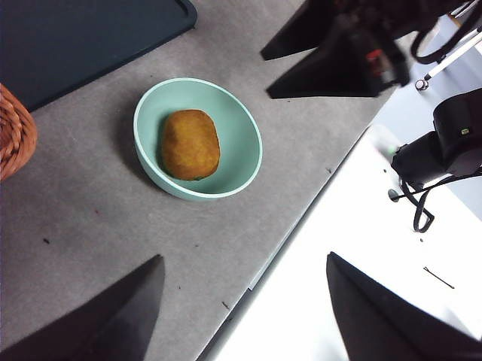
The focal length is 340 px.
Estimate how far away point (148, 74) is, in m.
0.372
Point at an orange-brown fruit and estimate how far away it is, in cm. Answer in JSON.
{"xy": [190, 144], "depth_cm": 30.9}
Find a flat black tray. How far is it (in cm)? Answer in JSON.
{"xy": [75, 37], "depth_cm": 34.4}
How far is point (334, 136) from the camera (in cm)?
47.4
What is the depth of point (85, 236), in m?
0.283
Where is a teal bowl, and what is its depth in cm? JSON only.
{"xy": [245, 127], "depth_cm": 34.7}
